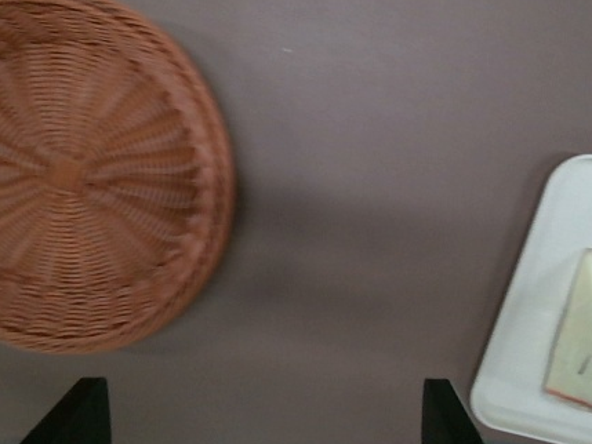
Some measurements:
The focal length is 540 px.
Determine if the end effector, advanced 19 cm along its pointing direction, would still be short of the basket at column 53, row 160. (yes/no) yes
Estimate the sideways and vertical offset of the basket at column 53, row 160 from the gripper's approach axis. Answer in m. 0.207 m left, 0.049 m up
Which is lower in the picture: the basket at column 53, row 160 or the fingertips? the fingertips
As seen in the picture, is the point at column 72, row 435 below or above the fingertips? below
